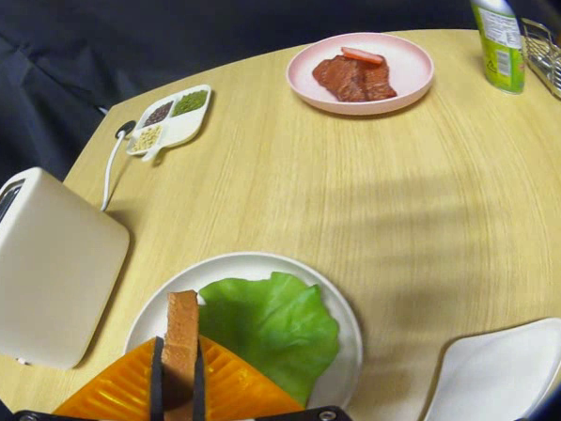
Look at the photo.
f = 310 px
(1) the depth at the leafy greens at <269, 325>? In centimetres, please. Just the number.
Solution: 22
(2) How far from the camera would you say the white plate at <344, 363> is? In centimetres, please. Just the number.
Solution: 19
(3) Is distance camera to the point at <246, 180> smaller than 20 centimetres? (yes/no)
Solution: No.
(4) Estimate depth: the point at <289, 361>. In centimetres, please. Just the number.
Solution: 20
